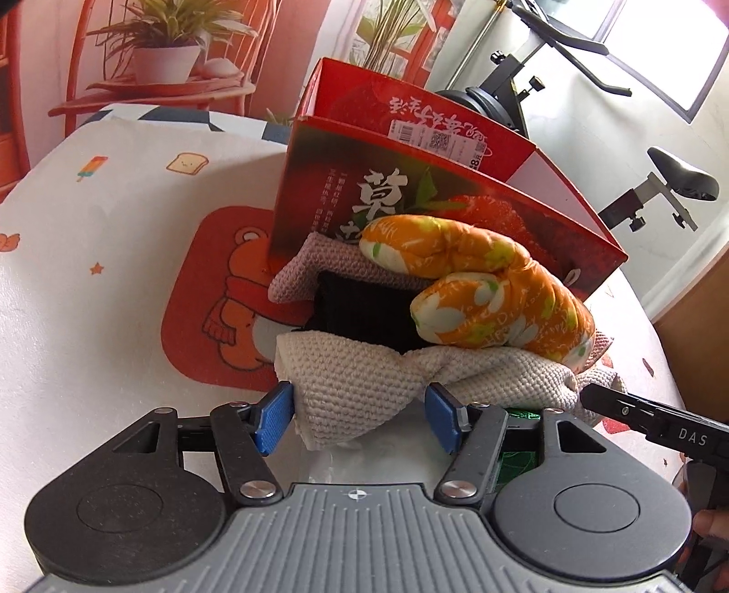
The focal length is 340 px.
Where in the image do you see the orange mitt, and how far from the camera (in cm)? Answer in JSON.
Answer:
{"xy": [492, 283], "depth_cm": 15.7}

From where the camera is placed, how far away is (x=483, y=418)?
3.64 inches

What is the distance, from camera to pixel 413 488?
6.0 centimetres

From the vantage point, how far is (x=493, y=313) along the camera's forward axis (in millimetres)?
160

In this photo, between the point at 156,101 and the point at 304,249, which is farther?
the point at 156,101

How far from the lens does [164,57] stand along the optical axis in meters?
0.451

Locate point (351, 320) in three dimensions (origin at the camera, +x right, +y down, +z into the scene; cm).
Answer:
(-0.4, 0.8, 19.7)

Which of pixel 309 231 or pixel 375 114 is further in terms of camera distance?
pixel 375 114

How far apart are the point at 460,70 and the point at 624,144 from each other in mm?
767

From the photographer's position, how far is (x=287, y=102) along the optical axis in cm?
71.1

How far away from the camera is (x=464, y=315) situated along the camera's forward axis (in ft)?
0.521

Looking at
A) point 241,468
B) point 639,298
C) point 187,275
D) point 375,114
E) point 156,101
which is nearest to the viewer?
point 241,468

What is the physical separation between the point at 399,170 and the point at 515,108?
1.034m

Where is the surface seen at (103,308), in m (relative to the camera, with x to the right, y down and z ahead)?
(-0.179, 0.001, 0.189)

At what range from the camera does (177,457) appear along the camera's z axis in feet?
0.221

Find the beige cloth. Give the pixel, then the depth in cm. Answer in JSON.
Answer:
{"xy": [410, 370], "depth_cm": 16.2}

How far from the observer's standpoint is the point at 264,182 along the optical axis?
0.333 meters

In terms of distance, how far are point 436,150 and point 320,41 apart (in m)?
0.500

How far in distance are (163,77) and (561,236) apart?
2.421 feet
